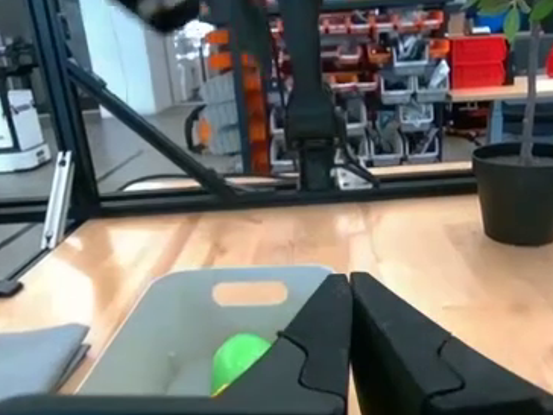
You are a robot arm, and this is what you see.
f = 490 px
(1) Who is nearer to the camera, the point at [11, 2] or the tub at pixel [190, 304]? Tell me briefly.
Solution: The tub at pixel [190, 304] is closest.
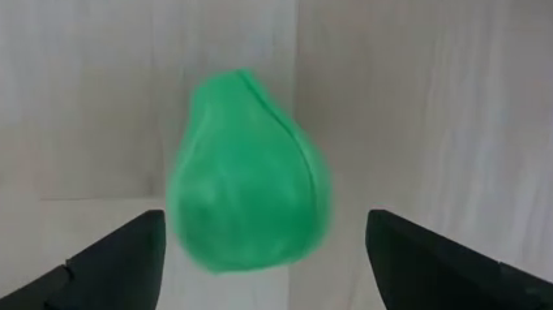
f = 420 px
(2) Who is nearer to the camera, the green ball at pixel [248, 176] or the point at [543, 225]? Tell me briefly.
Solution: The green ball at pixel [248, 176] is closest.
